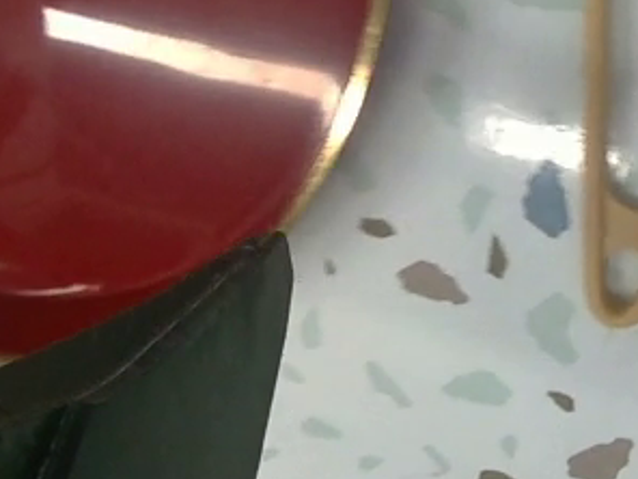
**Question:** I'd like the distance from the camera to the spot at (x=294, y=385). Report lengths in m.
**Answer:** 0.282 m

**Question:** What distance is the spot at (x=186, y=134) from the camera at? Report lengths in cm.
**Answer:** 25.9 cm

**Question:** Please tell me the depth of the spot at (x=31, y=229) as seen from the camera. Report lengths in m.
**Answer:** 0.299 m

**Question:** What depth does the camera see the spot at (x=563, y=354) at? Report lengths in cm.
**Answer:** 23.6 cm

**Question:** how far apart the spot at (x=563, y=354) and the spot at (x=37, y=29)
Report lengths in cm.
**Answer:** 18.2 cm

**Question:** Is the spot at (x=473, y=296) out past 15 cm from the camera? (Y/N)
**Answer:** Y

